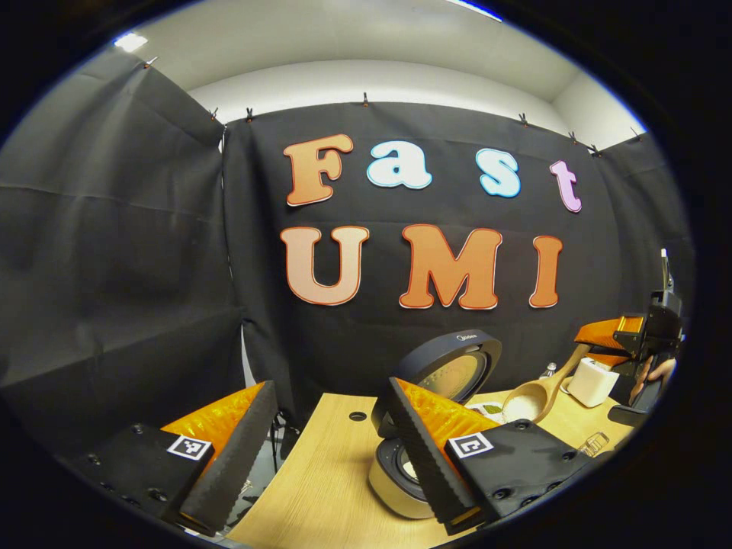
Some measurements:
Input: Check if pixel <330, 390> is closer to camera than pixel <210, 223>.
1) No 2) Yes
Output: 1
Input: What's the camera depth reading for pixel <359, 306>?
1) 45.4 centimeters 2) 23.8 centimeters 3) 12.5 centimeters 4) 86.3 centimeters
Output: 4
Input: Pixel <370, 126> — depth?
1) 131.5 centimeters 2) 81.9 centimeters
Output: 2
Input: What depth does the camera see pixel <466, 132> at?
1) 79.6 centimeters 2) 171.0 centimeters
Output: 1
Input: Guess how far pixel <281, 354> is from the lens.
1) 28.4 centimeters 2) 52.9 centimeters 3) 98.6 centimeters 4) 15.2 centimeters
Output: 3
Input: What is the Euclidean distance between pixel <281, 354> and pixel <330, 390>?
1) 40.4 centimeters 2) 28.5 centimeters 3) 20.1 centimeters 4) 57.3 centimeters
Output: 2
Input: Estimate the distance that separates pixel <466, 132> and pixel <206, 210>.
1) 110.7 centimeters 2) 62.6 centimeters
Output: 1
